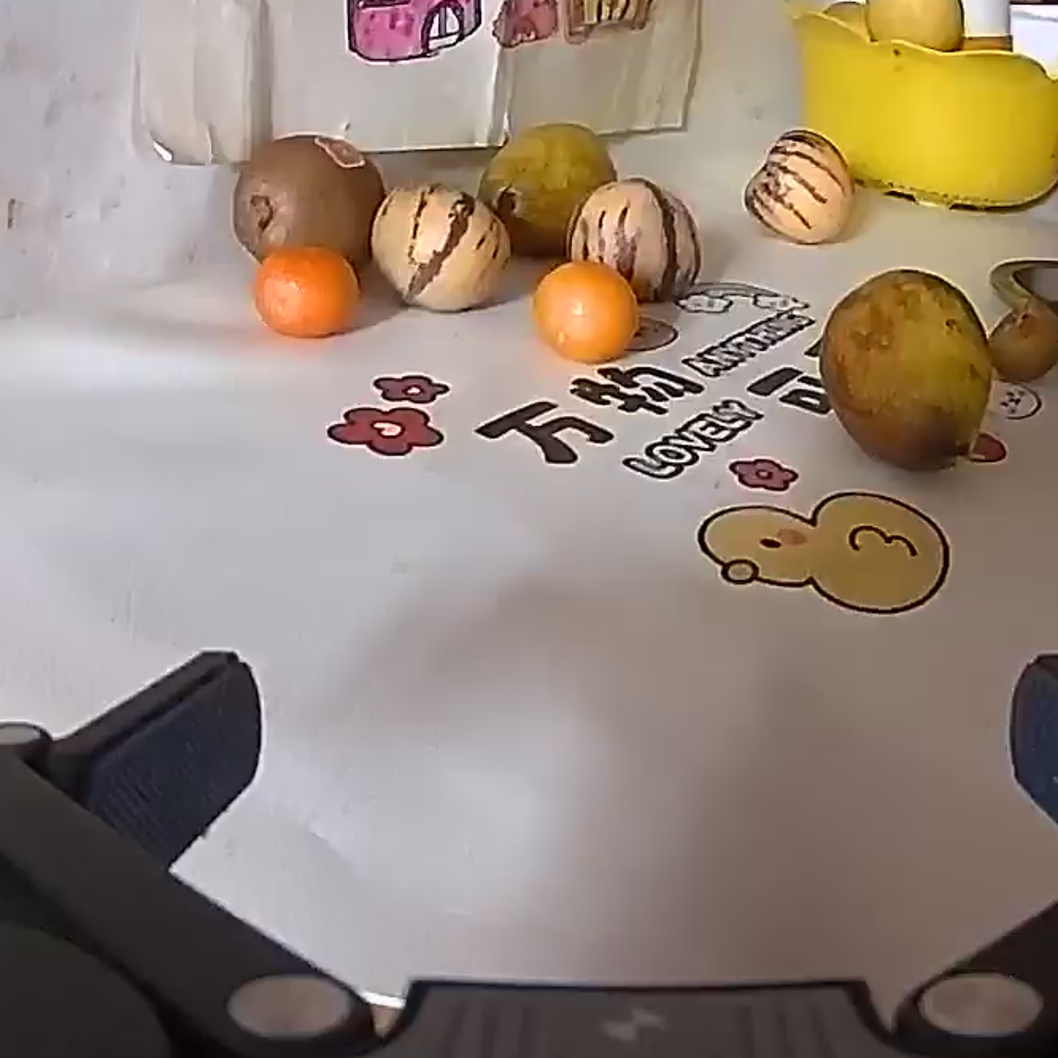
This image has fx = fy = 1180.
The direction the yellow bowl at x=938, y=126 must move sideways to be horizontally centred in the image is left.
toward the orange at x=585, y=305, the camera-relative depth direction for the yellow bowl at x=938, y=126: closer
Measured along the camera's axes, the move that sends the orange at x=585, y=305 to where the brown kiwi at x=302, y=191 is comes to 10.1 cm left, 4.2 cm up and 2.0 cm forward.
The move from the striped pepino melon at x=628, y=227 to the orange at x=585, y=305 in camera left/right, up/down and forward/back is 1.4 cm left, 3.3 cm down and 6.0 cm back.
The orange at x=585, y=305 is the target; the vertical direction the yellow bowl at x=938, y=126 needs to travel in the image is down.
